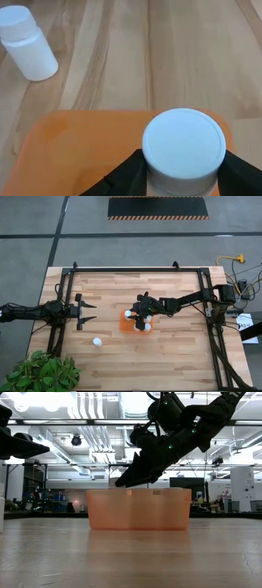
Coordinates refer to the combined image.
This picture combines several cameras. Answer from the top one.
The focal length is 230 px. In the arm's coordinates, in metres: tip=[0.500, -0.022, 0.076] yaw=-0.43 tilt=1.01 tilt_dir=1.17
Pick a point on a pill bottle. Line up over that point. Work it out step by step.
Pill bottle: at (183, 162)
Spot straight below the gripper: (186, 163)
Offset right in the image ≈ -0.002 m
Offset up in the image ≈ -0.011 m
Image right, in the arm's axes = (cos(yaw), sin(yaw)) = (cos(-0.43), sin(-0.43)) = (0.909, -0.417)
Image up, in the arm's axes = (-sin(yaw), cos(yaw)) = (0.417, 0.909)
Move = offset right × image right + offset up × image up = -0.002 × (0.909, -0.417) + (-0.011) × (0.417, 0.909) = (-0.006, -0.009) m
Target = tip + move = (0.500, -0.022) + (-0.006, -0.009) = (0.494, -0.031) m
Length of the move = √((-0.006)² + (-0.009)²) = 0.011 m
Lined up before moving (within 0.02 m)? 0.011 < 0.02, so yes
